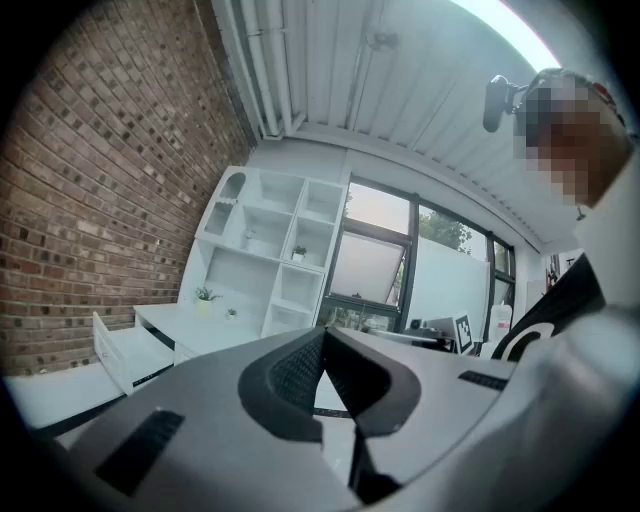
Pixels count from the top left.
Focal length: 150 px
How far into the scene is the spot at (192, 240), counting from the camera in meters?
1.01 meters
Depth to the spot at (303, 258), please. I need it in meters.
1.10 meters
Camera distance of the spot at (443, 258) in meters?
1.68 meters
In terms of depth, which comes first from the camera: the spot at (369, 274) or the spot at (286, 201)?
the spot at (286, 201)
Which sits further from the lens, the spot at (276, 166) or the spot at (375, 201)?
the spot at (375, 201)
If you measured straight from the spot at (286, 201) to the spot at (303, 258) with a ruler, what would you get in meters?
0.54 meters
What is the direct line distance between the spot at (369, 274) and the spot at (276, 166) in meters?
1.57 meters
